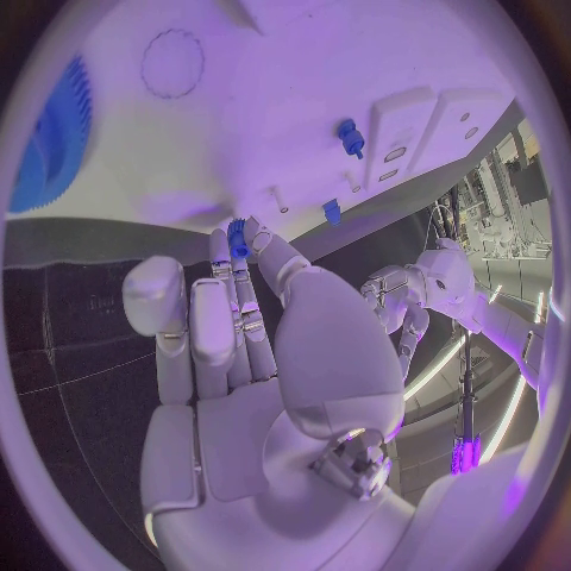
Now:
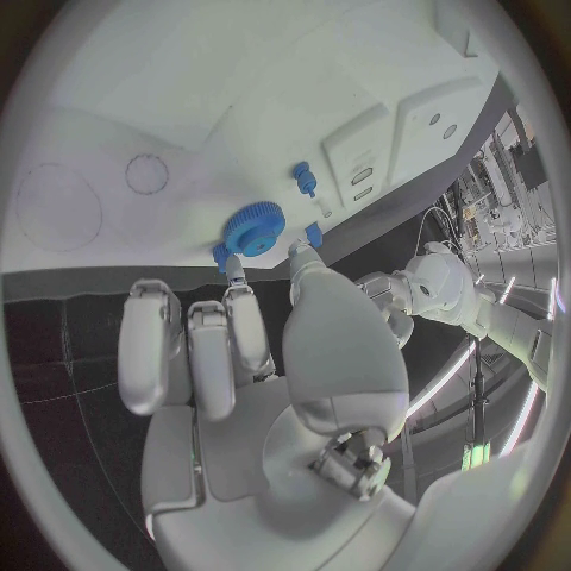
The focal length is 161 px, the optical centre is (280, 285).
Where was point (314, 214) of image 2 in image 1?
[339, 188]
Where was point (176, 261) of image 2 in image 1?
[177, 220]
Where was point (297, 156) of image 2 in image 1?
[348, 112]
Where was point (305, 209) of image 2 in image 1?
[331, 181]
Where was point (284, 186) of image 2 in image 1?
[325, 143]
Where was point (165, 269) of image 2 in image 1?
[162, 231]
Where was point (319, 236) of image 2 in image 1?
[337, 214]
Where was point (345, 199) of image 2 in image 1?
[371, 177]
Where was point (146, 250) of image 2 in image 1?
[142, 196]
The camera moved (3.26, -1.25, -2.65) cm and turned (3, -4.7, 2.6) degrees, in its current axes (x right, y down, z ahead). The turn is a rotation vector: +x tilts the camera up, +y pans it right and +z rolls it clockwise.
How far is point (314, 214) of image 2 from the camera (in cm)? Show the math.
In image 1: (339, 188)
Lens distortion: too large to triangulate
Depth by eye ≈ 19.5 cm
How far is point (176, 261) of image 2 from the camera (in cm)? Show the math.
In image 1: (177, 220)
Lens distortion: too large to triangulate
Depth by eye ≈ 14.8 cm
